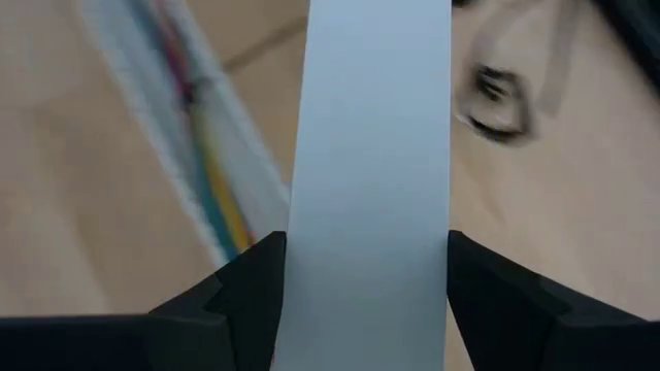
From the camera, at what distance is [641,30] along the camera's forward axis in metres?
0.305

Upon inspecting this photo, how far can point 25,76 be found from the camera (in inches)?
9.06

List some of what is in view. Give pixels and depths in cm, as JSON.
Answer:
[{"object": "flat white strip", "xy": [371, 135], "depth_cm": 11.0}]

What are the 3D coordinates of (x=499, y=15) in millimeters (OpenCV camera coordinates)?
(154, -157, 307)

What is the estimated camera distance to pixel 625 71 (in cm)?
31.5

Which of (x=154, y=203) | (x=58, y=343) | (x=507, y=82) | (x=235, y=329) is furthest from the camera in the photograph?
(x=507, y=82)

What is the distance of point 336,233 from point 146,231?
0.170 m

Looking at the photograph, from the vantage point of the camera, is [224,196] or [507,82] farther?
[507,82]

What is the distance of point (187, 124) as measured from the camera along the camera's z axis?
24.0 cm

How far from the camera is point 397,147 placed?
109 mm

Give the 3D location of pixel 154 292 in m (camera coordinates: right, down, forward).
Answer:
(-0.114, 0.068, 0.213)

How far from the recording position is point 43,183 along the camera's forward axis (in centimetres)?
21.7

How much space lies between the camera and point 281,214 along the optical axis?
0.236 metres

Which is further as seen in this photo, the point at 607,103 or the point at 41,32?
the point at 607,103

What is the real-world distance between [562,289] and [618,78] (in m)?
0.354

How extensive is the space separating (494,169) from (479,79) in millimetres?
79

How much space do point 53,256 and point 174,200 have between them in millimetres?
79

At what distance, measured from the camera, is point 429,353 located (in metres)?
0.098
